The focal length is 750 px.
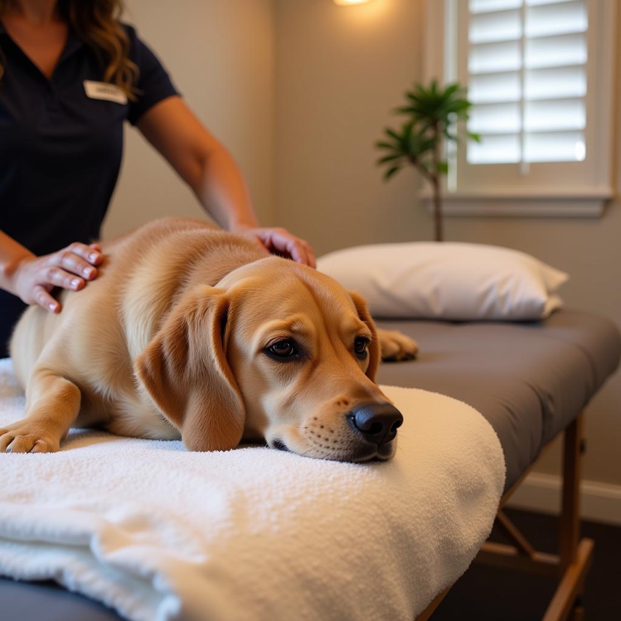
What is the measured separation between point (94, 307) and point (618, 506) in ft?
7.95

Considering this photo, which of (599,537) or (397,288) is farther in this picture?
(599,537)

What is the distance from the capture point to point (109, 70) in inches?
64.9

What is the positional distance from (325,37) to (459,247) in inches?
63.8

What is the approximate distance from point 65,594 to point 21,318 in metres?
0.90

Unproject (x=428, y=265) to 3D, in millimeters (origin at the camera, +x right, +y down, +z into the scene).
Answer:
(334, -126, 2117)

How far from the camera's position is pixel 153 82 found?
70.7 inches

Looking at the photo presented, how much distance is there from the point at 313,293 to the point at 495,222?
224cm

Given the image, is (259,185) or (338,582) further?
(259,185)

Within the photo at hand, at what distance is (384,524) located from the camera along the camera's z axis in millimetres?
678

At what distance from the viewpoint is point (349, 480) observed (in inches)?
28.1

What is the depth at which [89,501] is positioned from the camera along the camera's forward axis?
601 millimetres

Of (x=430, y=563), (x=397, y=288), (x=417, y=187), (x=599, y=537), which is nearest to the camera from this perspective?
(x=430, y=563)

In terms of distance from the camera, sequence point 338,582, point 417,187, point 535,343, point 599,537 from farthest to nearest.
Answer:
point 417,187, point 599,537, point 535,343, point 338,582

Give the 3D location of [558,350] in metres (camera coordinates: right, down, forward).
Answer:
(0.53, 0.08, 1.59)

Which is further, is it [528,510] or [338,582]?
[528,510]

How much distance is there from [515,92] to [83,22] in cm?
182

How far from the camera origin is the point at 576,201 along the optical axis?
2.83 meters

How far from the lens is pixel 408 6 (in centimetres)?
312

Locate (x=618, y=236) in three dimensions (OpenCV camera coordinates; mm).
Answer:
(1154, -279, 2805)

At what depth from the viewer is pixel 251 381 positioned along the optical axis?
3.00 ft

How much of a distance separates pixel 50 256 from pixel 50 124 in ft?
1.65

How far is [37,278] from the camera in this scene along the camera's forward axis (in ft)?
3.81
